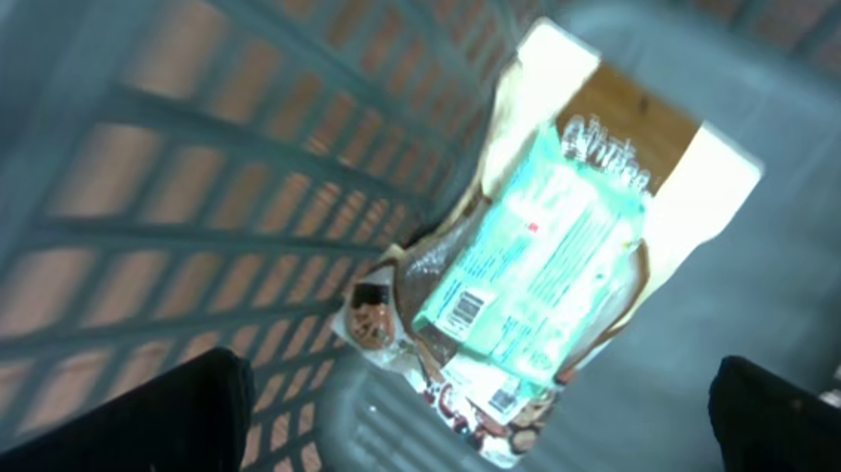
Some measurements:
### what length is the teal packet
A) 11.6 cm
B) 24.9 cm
A) 11.6 cm

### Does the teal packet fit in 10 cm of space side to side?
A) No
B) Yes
B) Yes

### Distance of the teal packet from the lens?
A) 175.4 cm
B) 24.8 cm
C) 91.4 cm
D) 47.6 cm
B) 24.8 cm

